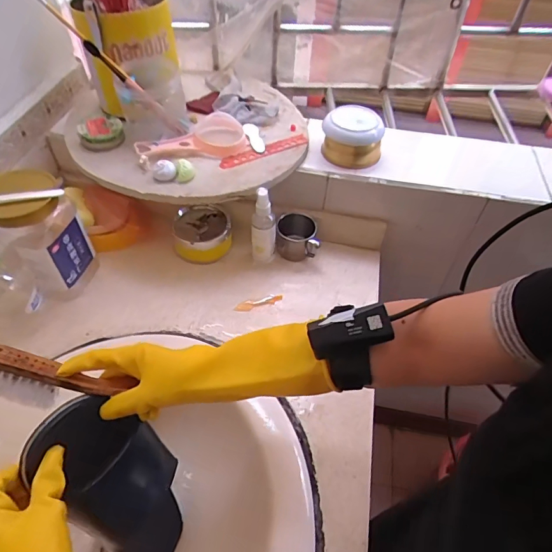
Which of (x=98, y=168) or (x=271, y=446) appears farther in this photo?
(x=98, y=168)

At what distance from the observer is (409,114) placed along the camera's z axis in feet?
3.211

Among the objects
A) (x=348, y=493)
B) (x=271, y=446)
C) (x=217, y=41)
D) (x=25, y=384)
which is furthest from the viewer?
(x=217, y=41)

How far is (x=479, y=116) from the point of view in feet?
3.228

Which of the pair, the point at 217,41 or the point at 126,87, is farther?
the point at 217,41

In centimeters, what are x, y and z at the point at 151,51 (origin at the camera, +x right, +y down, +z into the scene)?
(-19.9, -35.9, 66.0)

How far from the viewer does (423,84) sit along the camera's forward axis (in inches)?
36.63

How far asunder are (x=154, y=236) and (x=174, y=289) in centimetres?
11.0

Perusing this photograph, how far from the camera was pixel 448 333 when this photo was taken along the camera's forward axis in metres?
0.348

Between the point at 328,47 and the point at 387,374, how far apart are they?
76.4cm

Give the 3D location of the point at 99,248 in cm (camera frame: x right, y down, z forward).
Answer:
(-29.6, -4.6, 69.1)

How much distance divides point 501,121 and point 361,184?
53.7 centimetres

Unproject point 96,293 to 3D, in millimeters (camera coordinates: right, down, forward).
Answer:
(-285, 28, 654)

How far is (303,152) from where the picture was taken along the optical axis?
0.682 metres

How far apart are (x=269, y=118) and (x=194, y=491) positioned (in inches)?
24.22

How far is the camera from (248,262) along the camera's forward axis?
71.2 cm

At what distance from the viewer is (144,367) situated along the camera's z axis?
400 millimetres

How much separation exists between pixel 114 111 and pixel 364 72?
1.792 feet

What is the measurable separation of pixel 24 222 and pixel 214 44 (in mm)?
545

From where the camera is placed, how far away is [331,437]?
52.2 cm

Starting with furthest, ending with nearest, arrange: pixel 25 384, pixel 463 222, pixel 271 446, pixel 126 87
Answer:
pixel 463 222 → pixel 126 87 → pixel 271 446 → pixel 25 384

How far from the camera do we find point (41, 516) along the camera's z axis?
314mm

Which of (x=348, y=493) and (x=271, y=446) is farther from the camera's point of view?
(x=271, y=446)
